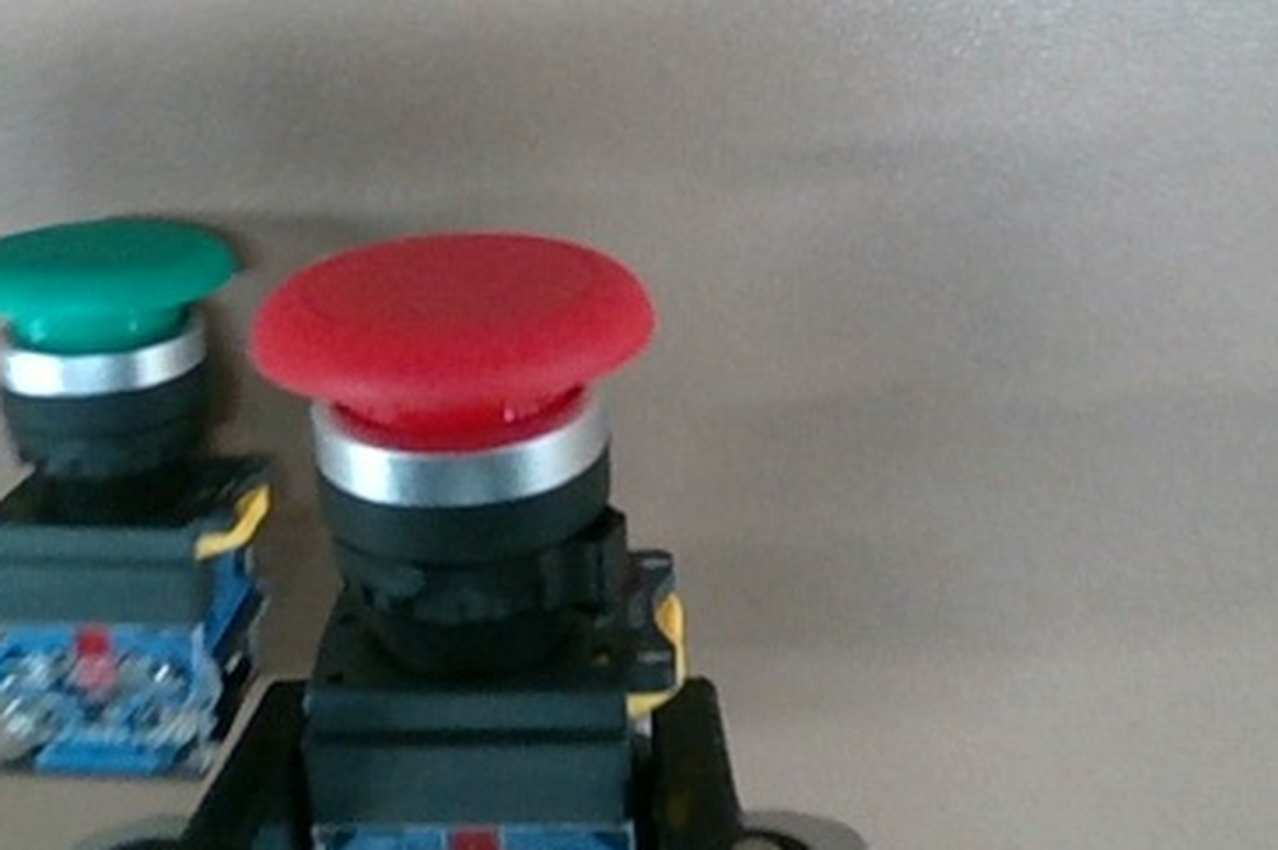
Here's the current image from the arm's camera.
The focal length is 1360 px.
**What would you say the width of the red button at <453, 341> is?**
roughly 1.5 inches

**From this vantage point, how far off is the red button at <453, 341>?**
roughly 5.0 inches

